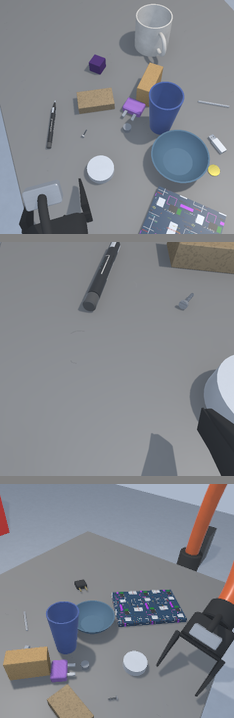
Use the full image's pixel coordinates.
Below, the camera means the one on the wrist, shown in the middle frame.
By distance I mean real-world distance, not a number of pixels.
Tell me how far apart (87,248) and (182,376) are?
0.549 feet

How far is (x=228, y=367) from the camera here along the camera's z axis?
134 millimetres

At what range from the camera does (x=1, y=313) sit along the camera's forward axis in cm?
16.0

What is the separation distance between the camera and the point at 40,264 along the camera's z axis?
0.20 meters

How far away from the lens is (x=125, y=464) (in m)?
0.11

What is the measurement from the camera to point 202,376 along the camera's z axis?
0.15 meters

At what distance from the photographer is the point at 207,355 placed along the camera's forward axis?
0.16 m

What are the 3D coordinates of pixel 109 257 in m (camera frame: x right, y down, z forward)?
(-0.007, -0.091, 0.205)

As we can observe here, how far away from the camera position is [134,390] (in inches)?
5.35

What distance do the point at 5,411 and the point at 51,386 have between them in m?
0.03

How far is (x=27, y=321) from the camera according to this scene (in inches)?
6.25

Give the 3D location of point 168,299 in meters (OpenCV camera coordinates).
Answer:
(0.043, -0.049, 0.195)
